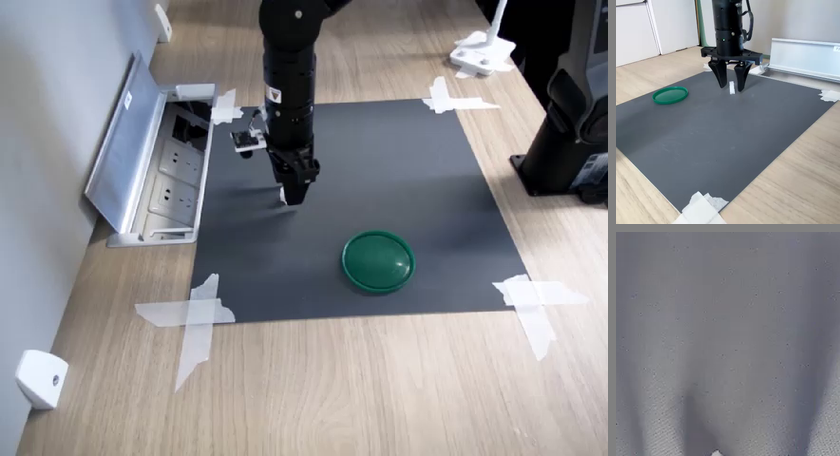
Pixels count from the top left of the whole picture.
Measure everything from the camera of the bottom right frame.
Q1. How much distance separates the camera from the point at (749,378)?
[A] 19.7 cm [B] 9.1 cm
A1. [B]

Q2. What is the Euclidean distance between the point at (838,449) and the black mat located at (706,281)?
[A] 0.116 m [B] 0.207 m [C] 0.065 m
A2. [C]

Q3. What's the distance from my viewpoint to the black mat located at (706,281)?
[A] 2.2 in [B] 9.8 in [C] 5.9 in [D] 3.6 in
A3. [D]

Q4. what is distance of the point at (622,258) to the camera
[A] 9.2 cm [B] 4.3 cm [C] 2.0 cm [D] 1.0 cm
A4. [A]

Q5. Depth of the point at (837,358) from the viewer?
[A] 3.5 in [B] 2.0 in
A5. [A]

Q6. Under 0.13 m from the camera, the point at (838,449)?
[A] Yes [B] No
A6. [A]

